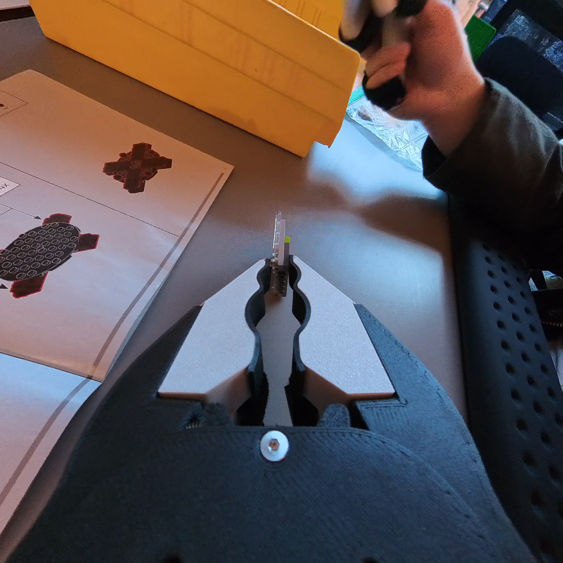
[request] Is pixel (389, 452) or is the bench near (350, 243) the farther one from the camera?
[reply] the bench near (350, 243)
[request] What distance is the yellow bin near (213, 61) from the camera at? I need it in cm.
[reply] roughly 20.6 cm
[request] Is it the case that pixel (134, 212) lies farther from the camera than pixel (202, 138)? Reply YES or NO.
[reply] NO
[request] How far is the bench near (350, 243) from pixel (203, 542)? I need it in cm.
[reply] roughly 22.7 cm
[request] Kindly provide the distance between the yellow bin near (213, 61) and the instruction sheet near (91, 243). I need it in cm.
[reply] roughly 18.8 cm
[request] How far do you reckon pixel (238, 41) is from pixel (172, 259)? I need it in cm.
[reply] roughly 18.5 cm
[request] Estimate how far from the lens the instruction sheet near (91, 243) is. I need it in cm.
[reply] roughly 14.8 cm
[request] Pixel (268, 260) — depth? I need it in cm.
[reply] roughly 13.3 cm
